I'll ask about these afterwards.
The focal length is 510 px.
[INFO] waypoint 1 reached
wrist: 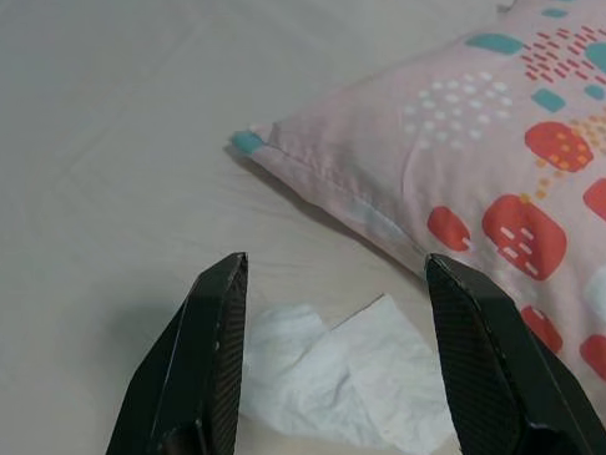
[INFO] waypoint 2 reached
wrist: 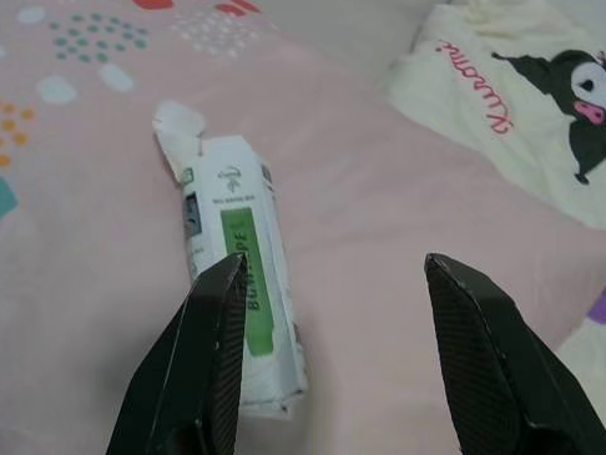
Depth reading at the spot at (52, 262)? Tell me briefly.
24.8 cm or so.
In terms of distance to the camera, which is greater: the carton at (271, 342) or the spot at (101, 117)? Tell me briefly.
The farther one is the spot at (101, 117).
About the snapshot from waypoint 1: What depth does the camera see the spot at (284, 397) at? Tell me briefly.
30.3 cm or so.
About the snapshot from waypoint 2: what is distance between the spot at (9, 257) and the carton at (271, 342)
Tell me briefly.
The distance is about 13.9 cm.
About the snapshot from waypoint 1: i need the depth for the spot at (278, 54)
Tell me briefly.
The spot at (278, 54) sits about 52.7 cm away.
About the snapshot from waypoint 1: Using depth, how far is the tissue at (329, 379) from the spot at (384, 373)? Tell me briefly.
The distance is about 3.9 cm.
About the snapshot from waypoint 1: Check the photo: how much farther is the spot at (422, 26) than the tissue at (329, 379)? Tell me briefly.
The spot at (422, 26) is farther by 26.9 cm.
